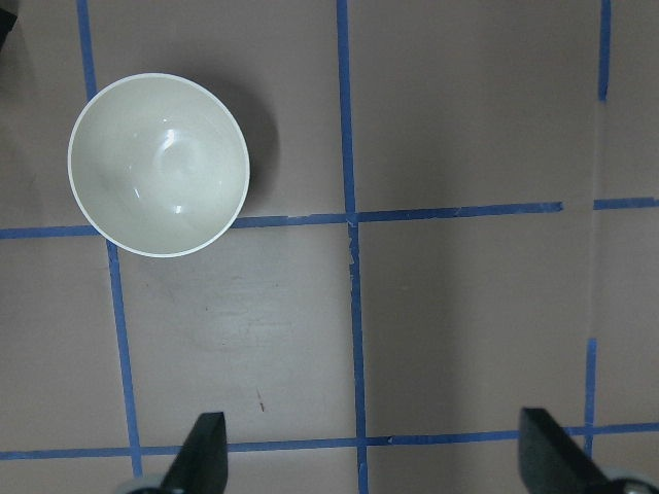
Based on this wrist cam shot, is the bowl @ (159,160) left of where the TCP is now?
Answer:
yes
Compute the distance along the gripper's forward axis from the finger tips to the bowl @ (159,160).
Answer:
31.4cm
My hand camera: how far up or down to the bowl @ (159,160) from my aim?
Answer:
10.9cm up
